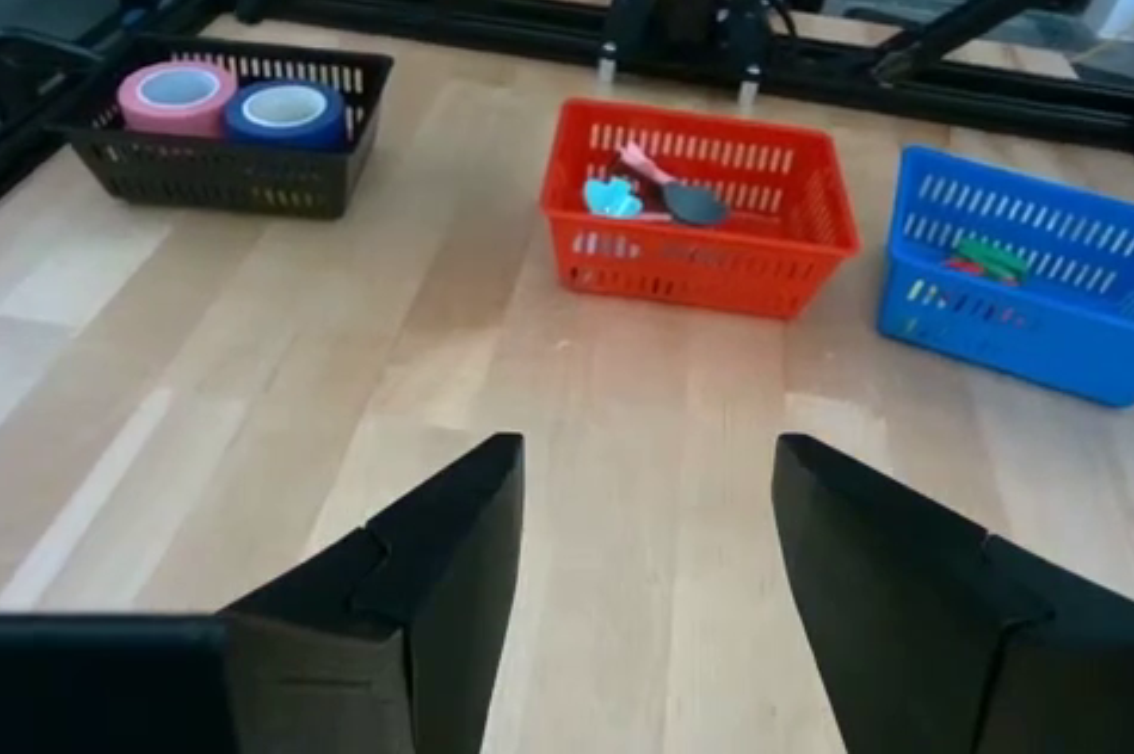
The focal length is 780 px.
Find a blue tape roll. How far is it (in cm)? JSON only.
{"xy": [285, 110], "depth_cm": 42.0}
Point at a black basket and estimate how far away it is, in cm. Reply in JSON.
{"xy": [156, 168], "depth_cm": 40.4}
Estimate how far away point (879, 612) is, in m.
0.075
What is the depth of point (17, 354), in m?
0.344
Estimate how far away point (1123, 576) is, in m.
0.318
